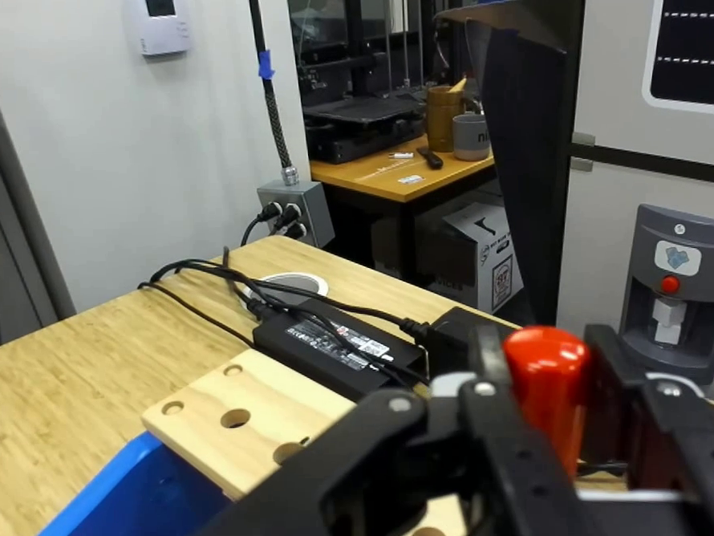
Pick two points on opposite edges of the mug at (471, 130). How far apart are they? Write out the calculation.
Physical size: about 10.0 cm
Opposite edges: (471, 114), (471, 160)
Apparent size = 160 - 114 = 46 px
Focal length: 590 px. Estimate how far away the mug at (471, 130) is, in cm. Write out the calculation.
Distance = focal length * physical size / apparent size = 590 * 10.0 / 46 = 128.3 cm
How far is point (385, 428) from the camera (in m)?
0.111
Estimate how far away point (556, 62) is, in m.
0.970
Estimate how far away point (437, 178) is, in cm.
122.5
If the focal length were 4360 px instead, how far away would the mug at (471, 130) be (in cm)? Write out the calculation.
Distance = focal length * physical size / apparent size = 4360 * 10.0 / 46 = 947.8 cm
